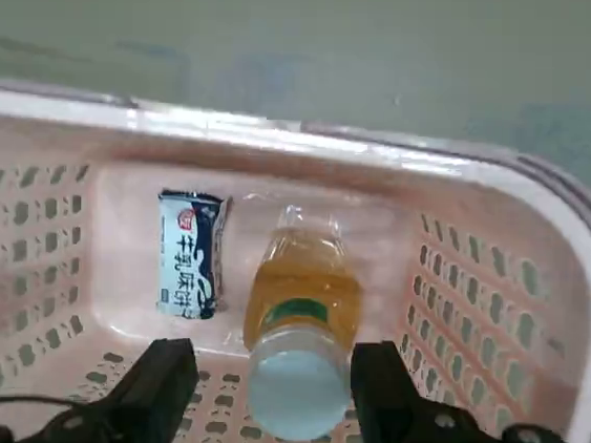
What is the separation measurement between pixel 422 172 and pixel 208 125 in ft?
0.226

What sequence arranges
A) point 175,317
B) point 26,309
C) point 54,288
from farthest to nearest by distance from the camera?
point 175,317 > point 54,288 > point 26,309

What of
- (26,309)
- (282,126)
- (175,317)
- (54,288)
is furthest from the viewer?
(175,317)

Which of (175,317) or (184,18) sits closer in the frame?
(184,18)

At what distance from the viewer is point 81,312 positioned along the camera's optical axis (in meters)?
0.301

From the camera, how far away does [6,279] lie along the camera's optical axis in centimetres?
23.1

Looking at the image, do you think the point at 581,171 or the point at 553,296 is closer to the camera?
the point at 553,296

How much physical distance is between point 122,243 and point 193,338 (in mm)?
90

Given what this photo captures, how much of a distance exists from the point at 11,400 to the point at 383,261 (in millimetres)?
247

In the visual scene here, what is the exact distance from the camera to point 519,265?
16.4cm

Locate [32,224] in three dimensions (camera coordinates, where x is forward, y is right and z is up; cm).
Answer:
(24.2, -15.6, -0.2)

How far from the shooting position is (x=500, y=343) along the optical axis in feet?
0.588

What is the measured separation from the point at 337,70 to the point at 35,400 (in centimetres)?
28.3

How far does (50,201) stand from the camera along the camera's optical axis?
0.254 metres

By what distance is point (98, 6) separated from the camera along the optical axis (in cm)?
28.1

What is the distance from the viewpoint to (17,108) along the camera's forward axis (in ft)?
0.421

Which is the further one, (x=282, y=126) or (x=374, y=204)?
(x=374, y=204)

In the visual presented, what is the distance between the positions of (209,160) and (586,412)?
24.4 centimetres

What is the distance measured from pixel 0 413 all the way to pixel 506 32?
389 mm

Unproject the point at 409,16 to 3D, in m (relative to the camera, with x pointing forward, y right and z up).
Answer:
(0.275, 0.078, 0.140)

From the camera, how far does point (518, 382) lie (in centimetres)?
16.4

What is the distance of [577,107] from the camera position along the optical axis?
11.09 inches

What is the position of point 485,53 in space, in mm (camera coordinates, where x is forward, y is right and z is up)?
(278, 132, 117)
